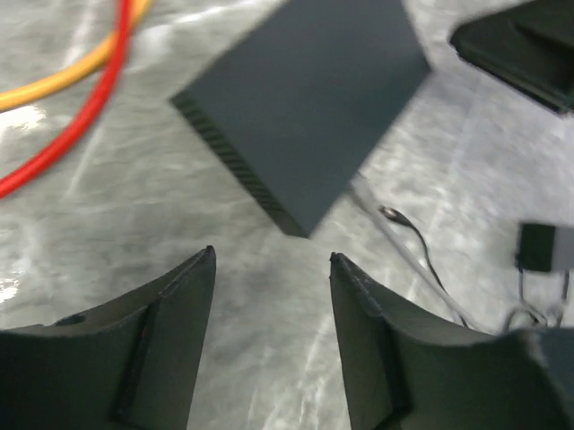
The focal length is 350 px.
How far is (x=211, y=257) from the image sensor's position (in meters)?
0.146

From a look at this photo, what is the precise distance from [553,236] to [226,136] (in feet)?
1.284

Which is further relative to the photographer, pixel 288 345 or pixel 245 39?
pixel 288 345

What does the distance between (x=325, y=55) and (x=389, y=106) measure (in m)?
0.058

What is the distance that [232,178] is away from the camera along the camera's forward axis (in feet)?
0.629

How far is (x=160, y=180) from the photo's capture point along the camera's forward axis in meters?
0.169

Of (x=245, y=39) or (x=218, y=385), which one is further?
(x=218, y=385)

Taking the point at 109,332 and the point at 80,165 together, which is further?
the point at 80,165

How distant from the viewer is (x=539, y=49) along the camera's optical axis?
0.622 ft

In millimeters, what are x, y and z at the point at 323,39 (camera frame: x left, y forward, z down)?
(-20, 188, -96)

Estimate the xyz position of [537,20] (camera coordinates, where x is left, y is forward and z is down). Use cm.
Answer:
(-13.6, 18.8, -10.7)

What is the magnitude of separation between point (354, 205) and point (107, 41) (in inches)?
6.81

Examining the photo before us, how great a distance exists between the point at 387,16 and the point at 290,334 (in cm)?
20.8

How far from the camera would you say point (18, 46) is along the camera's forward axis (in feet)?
0.442

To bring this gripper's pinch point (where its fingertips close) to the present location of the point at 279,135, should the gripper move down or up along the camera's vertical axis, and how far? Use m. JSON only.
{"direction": "up", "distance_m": 0.059}

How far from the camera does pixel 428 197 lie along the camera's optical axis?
0.978ft

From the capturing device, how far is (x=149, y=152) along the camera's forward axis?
0.543 feet

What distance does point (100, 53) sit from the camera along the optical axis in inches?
5.78

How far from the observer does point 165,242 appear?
174 mm

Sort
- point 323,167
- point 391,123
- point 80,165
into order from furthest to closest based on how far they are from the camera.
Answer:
point 391,123 > point 323,167 > point 80,165

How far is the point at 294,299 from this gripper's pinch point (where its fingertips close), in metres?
0.083

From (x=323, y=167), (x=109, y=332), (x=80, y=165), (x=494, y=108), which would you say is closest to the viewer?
(x=109, y=332)

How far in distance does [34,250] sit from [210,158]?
0.088 metres

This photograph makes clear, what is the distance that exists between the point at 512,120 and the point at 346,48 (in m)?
0.279

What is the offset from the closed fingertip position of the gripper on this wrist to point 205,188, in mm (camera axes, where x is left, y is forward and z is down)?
(36, 34, -33)

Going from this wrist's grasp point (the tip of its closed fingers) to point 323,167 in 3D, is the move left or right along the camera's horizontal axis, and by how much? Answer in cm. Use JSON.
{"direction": "right", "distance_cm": 2.7}

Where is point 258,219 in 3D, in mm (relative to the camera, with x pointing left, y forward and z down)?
(16, 203, 2)
